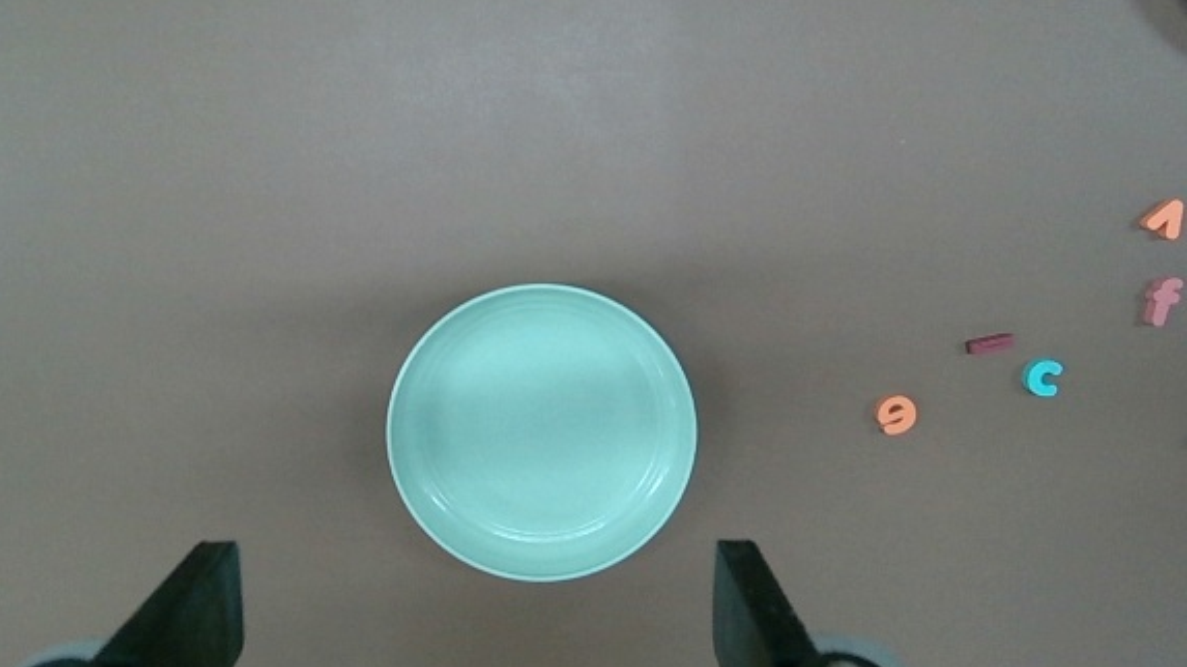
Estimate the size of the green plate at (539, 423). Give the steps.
Physical span ≈ 19.6 cm
Opposite edges: (388, 432), (695, 432)
Span in the image = 695 - 388 = 307 px
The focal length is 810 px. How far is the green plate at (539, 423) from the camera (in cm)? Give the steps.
Distance from the camera = focal length · physical span / span in the image = 810 · 19.6 / 307 = 51.7 cm
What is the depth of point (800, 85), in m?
0.51
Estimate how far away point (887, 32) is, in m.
0.51
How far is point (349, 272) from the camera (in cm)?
52.2
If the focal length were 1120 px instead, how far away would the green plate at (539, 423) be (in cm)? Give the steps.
Distance from the camera = focal length · physical span / span in the image = 1120 · 19.6 / 307 = 71.5 cm
